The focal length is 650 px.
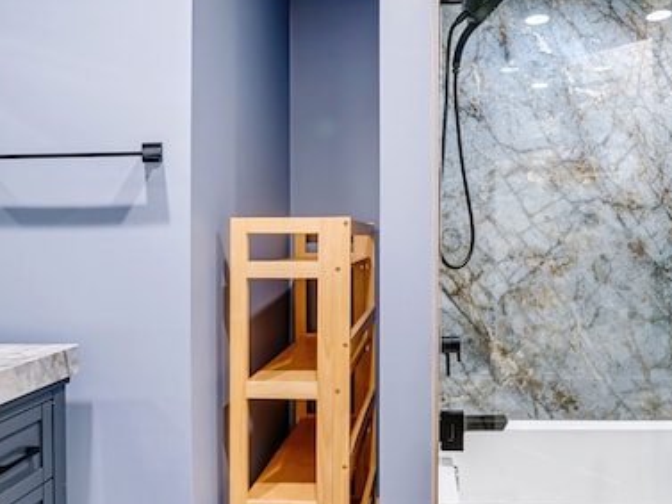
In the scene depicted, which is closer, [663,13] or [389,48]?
[389,48]

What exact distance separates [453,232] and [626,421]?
96 centimetres

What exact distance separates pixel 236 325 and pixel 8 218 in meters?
0.63

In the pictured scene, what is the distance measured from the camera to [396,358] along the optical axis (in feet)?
5.50

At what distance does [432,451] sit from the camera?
5.44 ft

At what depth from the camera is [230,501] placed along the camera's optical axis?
1.79 meters

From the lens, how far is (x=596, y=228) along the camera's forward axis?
2.28 meters

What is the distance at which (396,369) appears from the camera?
5.49 ft

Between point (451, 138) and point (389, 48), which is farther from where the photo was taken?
point (451, 138)

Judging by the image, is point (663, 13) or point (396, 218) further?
point (663, 13)

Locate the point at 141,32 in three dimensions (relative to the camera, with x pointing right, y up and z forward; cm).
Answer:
(-48, 55, 177)

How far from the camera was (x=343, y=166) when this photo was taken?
2847 mm

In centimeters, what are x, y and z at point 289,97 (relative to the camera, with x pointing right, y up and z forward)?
(-19, 65, 288)

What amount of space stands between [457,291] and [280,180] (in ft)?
3.11

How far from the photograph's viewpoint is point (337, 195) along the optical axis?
2843 mm

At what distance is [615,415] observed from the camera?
2.26 m

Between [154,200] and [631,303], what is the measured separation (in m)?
1.66

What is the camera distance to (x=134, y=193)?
1.75 metres

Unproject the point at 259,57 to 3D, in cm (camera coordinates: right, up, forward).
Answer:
(-26, 68, 240)

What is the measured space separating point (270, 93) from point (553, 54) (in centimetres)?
105

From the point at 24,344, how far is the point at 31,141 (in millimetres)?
520
